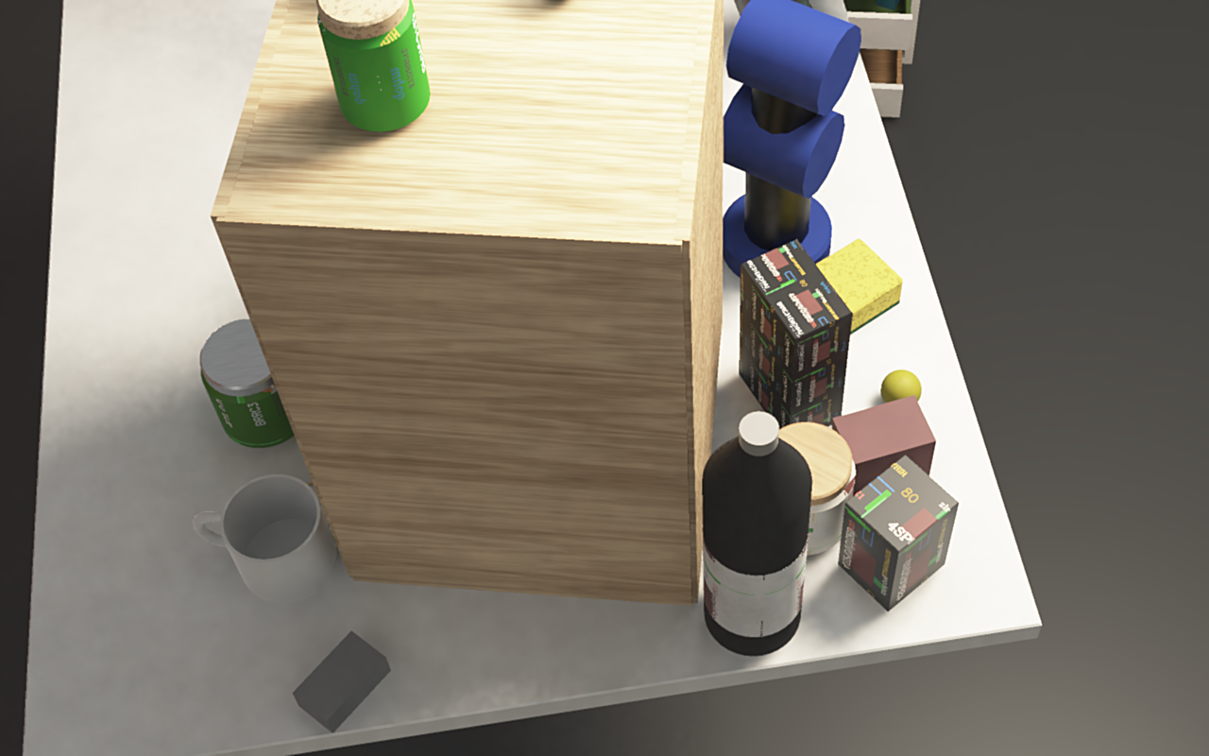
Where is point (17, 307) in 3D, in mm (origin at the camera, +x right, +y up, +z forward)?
(-1029, 123, 2992)

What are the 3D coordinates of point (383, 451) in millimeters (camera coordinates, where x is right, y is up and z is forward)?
(-179, -59, 1387)

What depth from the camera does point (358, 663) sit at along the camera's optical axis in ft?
4.960

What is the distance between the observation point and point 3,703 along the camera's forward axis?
2568mm

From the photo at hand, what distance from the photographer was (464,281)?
46.52 inches

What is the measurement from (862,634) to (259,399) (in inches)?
23.62

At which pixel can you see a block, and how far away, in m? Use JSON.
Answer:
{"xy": [342, 681], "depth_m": 1.503}

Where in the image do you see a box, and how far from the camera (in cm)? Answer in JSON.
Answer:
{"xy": [896, 532], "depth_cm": 145.9}

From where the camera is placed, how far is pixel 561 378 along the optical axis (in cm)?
126.9

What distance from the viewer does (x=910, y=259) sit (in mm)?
1766

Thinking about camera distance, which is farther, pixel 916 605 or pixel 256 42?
pixel 256 42

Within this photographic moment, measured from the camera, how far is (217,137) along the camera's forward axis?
1916 millimetres

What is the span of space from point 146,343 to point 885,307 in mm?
757

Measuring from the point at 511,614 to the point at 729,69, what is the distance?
1.770ft

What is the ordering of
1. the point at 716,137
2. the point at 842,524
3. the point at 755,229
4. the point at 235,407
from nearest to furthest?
the point at 716,137 < the point at 842,524 < the point at 235,407 < the point at 755,229

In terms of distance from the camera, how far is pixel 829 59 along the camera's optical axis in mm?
1518

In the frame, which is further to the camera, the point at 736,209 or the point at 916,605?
the point at 736,209

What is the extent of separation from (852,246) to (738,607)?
0.451 metres

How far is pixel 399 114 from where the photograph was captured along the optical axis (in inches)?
46.28
